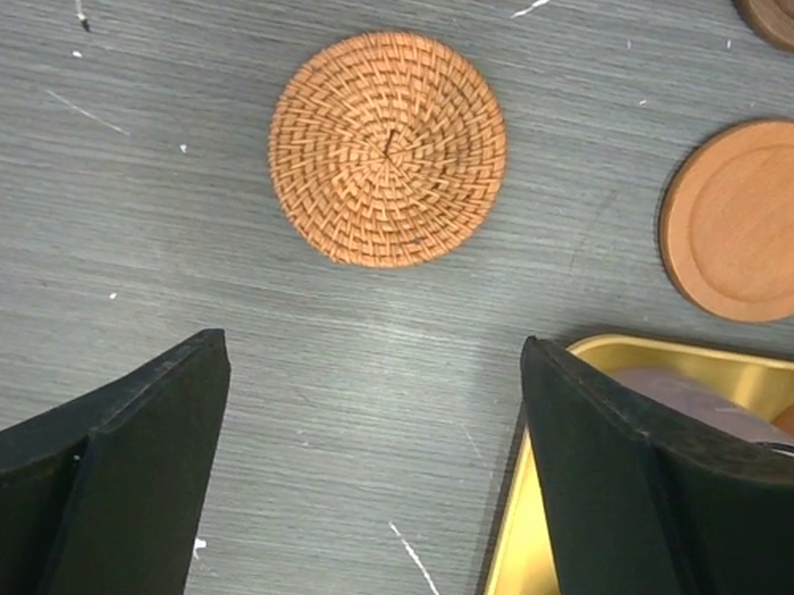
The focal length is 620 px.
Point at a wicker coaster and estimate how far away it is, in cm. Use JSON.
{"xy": [387, 132], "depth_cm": 25.7}
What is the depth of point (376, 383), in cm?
28.7
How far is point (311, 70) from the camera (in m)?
0.251
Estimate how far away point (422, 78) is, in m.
0.252
